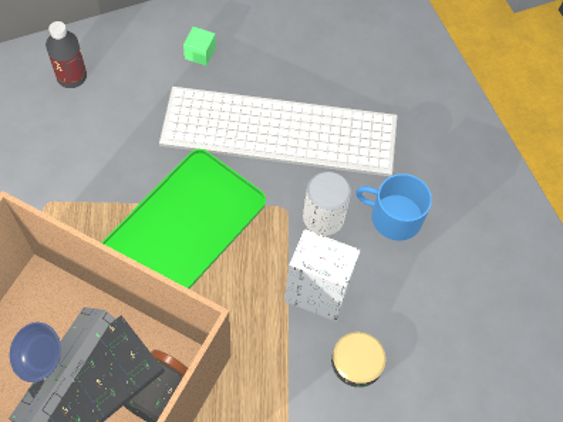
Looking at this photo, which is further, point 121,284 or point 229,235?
point 229,235

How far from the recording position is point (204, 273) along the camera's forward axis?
4.792 feet

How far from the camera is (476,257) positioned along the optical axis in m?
1.497

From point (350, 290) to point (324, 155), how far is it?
0.261 meters

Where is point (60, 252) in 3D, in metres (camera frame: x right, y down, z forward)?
(-0.361, 0.068, 1.362)

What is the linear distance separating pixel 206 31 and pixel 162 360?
2.195 ft

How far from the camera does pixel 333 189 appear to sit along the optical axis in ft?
4.660

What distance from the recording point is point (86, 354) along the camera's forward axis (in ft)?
4.230

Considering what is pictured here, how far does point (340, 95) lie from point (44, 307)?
2.238 ft

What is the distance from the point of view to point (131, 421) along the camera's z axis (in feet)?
4.393

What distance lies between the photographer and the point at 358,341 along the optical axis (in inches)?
54.42

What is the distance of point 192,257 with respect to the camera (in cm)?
146.9

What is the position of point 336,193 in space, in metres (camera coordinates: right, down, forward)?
(0.091, -0.029, 1.417)

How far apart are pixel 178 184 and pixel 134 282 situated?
29.3 cm

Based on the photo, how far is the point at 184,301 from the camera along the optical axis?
1246 millimetres
